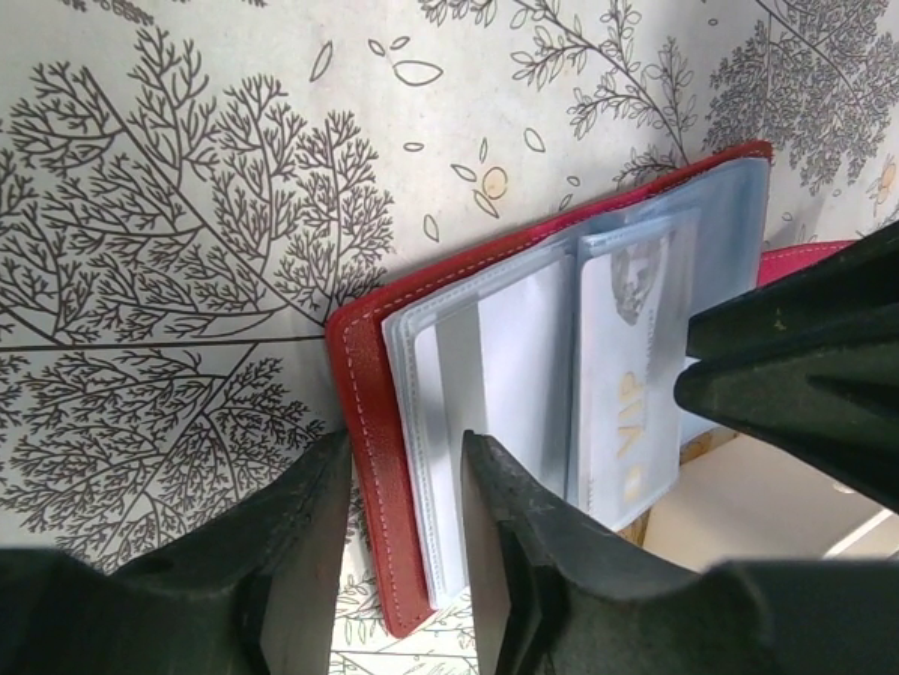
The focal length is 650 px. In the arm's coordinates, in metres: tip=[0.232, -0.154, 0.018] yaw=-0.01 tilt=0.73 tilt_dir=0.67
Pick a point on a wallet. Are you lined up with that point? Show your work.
Wallet: pixel (364, 367)
Where the gripper would land, going straight down: (405, 446)
Gap right in the image ≈ -0.008 m
Gap up in the image ≈ 0.022 m
Image right, in the arm's axes = (cos(yaw), sin(yaw)) = (cos(-0.01), sin(-0.01)) = (1.000, -0.010)
Image up, in the arm's axes = (-sin(yaw), cos(yaw)) = (0.010, 1.000)
Move = gap right × image right + gap up × image up = -0.008 × (1.000, -0.010) + 0.022 × (0.010, 1.000) = (-0.008, 0.022) m
New position = tip + move = (0.232, -0.154) + (-0.008, 0.022) = (0.224, -0.132) m
Length of the move = √((-0.008)² + 0.022²) = 0.023 m
Lined up (within 0.02 m)? 0.023 ≥ 0.02, so no
